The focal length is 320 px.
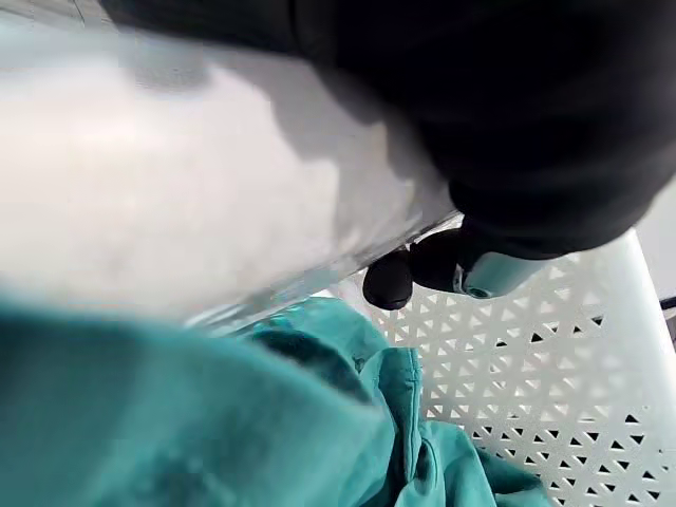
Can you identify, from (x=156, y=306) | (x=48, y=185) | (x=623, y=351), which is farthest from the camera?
(x=623, y=351)

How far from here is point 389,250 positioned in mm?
99

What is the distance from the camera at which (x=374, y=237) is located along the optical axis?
0.293 feet

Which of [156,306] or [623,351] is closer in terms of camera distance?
[156,306]

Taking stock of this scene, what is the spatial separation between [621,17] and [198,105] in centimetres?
6.4

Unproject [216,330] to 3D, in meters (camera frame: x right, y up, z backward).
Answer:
(-0.031, -0.016, -0.076)

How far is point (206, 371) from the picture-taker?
0.076 m

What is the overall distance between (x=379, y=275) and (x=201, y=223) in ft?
0.218

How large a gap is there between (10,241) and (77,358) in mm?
33

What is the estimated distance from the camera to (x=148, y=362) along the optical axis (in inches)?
2.72

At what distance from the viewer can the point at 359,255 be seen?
9.2 centimetres

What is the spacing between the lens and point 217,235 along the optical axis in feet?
0.204

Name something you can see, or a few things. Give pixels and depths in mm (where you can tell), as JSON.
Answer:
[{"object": "wall", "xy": [549, 360], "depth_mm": 156}, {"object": "teal cloth", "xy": [318, 424]}]

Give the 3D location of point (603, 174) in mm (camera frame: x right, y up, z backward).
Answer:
(48, 16, -60)

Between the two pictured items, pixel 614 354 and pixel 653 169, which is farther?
pixel 614 354

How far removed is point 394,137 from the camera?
6.6cm

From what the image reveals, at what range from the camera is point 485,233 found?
7.5 cm

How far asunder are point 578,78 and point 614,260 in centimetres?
9.7
